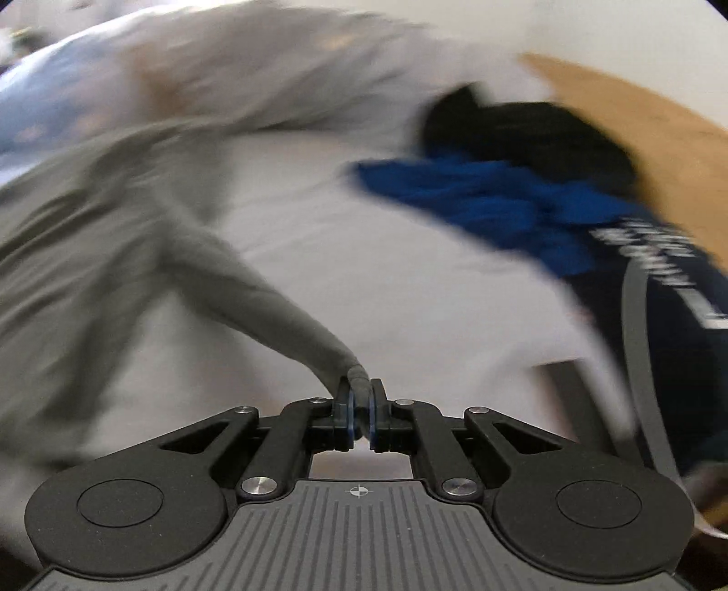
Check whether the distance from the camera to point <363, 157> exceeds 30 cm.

yep

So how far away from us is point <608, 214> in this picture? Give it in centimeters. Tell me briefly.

About 44.0 cm from the camera.

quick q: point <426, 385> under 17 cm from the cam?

nope

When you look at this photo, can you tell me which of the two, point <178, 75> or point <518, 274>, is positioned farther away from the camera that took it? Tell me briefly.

I'd go with point <178, 75>.

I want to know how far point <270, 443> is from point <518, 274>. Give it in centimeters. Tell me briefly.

Approximately 43.5 cm.

